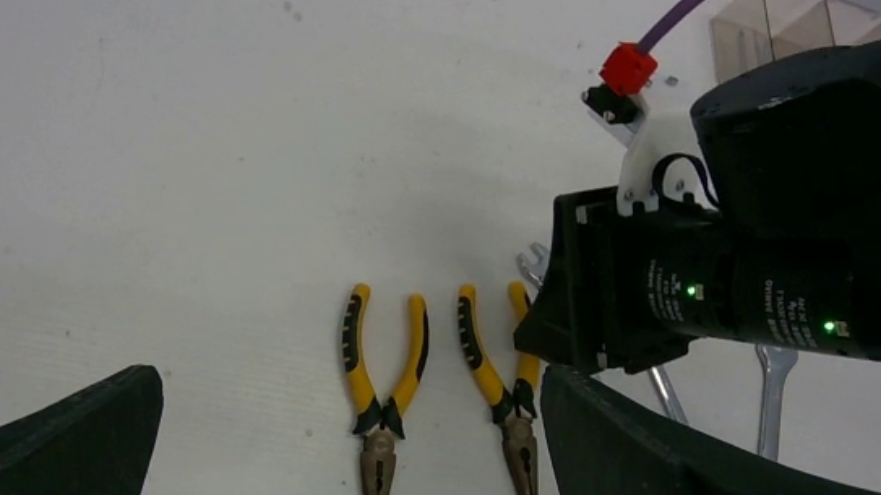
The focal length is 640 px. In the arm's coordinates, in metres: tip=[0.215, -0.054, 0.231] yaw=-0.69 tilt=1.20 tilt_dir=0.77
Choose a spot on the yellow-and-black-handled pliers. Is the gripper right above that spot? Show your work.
Yellow-and-black-handled pliers: pixel (378, 422)
Going straight down, the gripper lands at: (251, 456)
Offset right in the picture ≈ 0.075 m
Offset up in the picture ≈ 0.021 m
Picture right, in the arm's axes = (cos(yaw), sin(yaw)) = (cos(-0.69), sin(-0.69)) = (0.771, -0.637)
Picture up, in the arm's axes = (-sin(yaw), cos(yaw)) = (0.637, 0.771)
Move = offset right · picture right + offset up · picture up = 0.075 · (0.771, -0.637) + 0.021 · (0.637, 0.771) = (0.071, -0.032) m
Goal = tip + move = (0.215, -0.054) + (0.071, -0.032) = (0.286, -0.086) m
Length of the move = √(0.071² + (-0.032)²) = 0.078 m
Lined up (within 0.02 m)? 0.078 ≥ 0.02, so no
